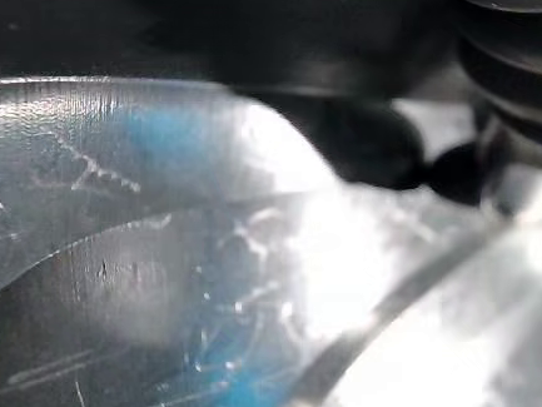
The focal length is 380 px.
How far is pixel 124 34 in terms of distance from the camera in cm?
7.2

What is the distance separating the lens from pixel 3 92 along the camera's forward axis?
2.98 inches

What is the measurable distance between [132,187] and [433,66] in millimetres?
76

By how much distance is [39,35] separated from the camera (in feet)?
0.229

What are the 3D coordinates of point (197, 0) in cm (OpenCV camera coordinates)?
(-1.3, -3.5, 6.9)

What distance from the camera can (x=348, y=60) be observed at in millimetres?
87

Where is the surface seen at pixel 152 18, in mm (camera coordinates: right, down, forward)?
(-21, -33, 70)

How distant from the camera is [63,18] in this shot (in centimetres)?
6.8

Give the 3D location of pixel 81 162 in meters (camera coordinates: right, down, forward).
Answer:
(-0.036, -0.008, 0.076)

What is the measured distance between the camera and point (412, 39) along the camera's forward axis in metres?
0.083

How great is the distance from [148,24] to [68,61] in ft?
0.057

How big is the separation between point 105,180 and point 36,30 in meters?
0.028

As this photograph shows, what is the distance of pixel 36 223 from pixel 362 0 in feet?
0.247

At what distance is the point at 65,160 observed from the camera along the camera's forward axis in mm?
76

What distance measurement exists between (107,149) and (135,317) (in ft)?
0.113

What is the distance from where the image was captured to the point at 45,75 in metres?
0.077

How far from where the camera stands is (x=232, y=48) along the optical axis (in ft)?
0.251
